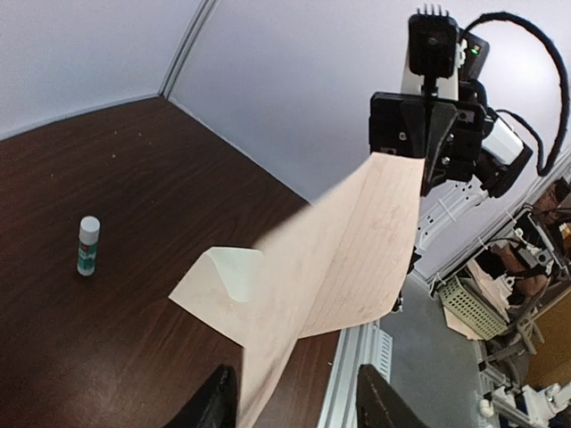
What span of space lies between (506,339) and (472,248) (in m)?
1.436

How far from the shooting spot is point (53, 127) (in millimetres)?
440

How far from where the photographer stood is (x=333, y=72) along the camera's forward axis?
0.680 meters

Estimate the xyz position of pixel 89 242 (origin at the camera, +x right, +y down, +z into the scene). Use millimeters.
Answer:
(-231, 23, 287)

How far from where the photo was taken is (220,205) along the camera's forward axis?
1.905 ft

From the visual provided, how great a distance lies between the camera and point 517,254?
113.6 centimetres

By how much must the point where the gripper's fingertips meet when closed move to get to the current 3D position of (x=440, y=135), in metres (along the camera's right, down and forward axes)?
(0.101, -0.114, 0.094)

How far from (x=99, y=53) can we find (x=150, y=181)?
0.326m

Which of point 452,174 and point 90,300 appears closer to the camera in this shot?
point 452,174

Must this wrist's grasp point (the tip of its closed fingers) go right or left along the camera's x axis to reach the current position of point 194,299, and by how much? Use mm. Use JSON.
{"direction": "left", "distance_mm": 142}

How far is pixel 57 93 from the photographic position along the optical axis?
44.4cm

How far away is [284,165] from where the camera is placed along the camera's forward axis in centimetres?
82.7

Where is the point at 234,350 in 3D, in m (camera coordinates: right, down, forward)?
(-0.081, 0.174, 0.379)

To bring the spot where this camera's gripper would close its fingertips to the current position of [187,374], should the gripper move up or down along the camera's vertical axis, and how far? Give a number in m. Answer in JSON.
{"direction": "down", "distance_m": 0.130}

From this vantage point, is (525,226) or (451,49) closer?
(451,49)

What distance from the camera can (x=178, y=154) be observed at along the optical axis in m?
0.619

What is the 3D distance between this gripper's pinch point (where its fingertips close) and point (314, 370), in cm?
37.7

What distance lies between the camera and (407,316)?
0.667 meters

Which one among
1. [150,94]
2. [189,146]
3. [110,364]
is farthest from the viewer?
[150,94]

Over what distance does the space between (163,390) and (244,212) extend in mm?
389

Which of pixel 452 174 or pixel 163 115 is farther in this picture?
pixel 163 115

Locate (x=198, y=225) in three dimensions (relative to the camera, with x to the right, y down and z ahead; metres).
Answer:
(-0.167, 0.004, 0.510)

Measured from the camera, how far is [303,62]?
2.260ft

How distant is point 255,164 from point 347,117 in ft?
0.877

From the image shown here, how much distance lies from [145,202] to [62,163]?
174 mm

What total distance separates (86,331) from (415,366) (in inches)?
23.42

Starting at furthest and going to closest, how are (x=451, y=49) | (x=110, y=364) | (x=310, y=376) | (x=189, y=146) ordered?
(x=189, y=146), (x=310, y=376), (x=110, y=364), (x=451, y=49)
